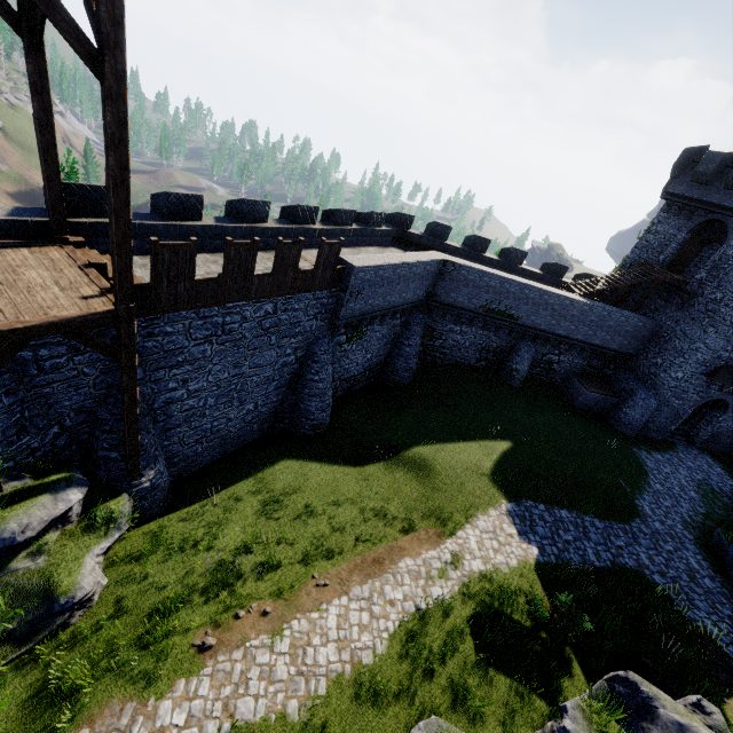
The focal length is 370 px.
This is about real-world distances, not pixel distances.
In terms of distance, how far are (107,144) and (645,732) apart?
1766 cm

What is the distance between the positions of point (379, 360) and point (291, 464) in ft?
31.1

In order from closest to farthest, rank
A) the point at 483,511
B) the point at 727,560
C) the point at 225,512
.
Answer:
the point at 225,512
the point at 483,511
the point at 727,560

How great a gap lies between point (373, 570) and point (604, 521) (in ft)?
39.1

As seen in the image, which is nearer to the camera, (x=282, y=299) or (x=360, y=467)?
(x=282, y=299)

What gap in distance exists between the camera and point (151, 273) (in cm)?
958

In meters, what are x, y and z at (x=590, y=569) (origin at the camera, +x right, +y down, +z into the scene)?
(8.18, 7.42, 13.38)

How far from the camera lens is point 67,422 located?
10250 millimetres

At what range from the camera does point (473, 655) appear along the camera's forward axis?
35.2 feet

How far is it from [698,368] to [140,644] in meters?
31.2

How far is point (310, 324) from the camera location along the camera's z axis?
52.9ft

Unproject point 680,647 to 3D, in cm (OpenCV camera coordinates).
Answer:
(1015, 908, 1184)

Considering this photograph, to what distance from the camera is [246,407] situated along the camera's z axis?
16062 mm

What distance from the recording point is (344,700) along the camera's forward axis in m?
9.01

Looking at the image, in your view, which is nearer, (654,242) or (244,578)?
(244,578)

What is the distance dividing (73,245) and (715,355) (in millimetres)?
32682

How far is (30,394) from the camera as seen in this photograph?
29.7ft

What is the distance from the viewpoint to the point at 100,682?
830 centimetres

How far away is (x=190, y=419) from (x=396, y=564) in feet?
30.0

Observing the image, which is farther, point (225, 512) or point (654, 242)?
point (654, 242)

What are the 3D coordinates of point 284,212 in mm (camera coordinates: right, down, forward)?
(-3914, -7362, 17516)

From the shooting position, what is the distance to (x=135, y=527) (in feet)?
40.1

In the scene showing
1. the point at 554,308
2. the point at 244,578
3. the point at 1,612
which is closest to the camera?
the point at 1,612
